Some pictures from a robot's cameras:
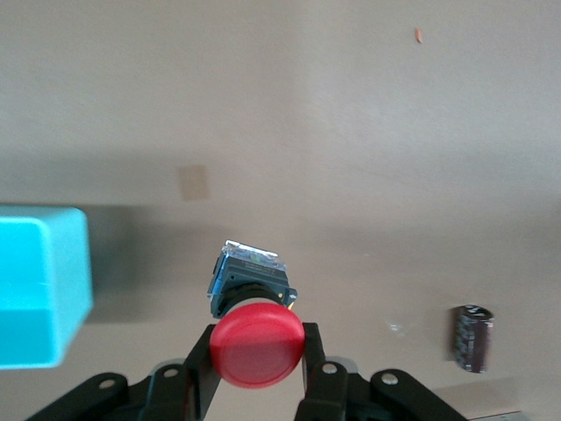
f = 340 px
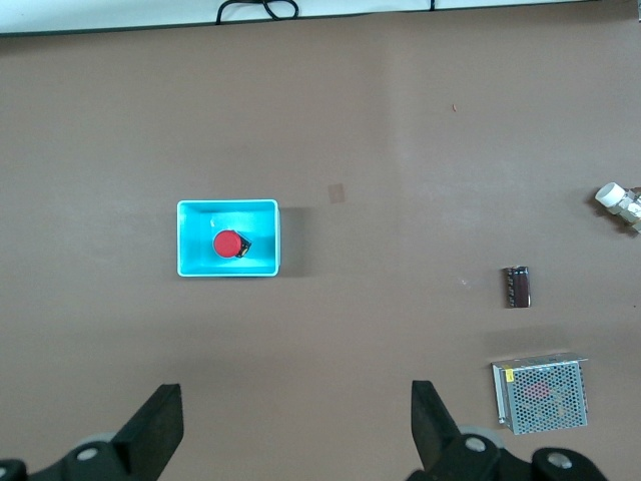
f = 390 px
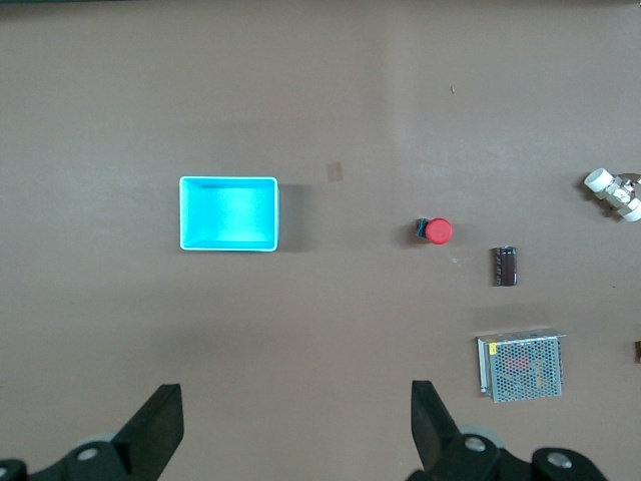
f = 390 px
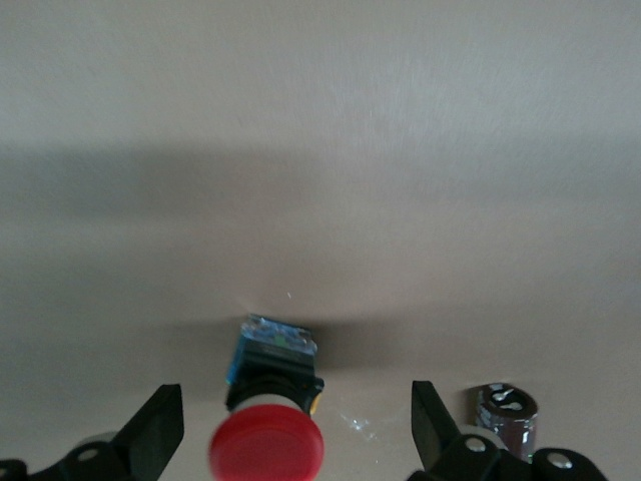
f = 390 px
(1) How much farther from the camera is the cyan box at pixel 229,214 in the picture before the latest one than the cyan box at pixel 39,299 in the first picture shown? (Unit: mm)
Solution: 342 millimetres
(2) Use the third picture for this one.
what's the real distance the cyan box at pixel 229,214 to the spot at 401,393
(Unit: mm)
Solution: approximately 415 millimetres
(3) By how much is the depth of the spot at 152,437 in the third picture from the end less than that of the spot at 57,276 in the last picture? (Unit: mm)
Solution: 56 millimetres
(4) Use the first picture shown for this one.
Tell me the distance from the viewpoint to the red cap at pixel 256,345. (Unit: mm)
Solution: approximately 130 millimetres
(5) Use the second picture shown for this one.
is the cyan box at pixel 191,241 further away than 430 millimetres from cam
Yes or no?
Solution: yes
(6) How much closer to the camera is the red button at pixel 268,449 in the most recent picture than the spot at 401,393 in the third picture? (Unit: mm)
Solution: 532 millimetres
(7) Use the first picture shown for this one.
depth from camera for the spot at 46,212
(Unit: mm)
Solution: approximately 248 millimetres
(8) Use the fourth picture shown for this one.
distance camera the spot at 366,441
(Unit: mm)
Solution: approximately 221 millimetres
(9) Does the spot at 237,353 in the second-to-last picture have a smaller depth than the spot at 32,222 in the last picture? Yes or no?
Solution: no
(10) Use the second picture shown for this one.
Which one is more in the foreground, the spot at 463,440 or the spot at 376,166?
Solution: the spot at 463,440
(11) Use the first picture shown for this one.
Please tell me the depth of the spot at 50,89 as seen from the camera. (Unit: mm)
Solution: approximately 263 millimetres
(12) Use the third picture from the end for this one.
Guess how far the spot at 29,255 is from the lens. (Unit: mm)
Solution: approximately 627 millimetres
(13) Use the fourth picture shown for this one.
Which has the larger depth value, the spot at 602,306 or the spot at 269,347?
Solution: the spot at 602,306
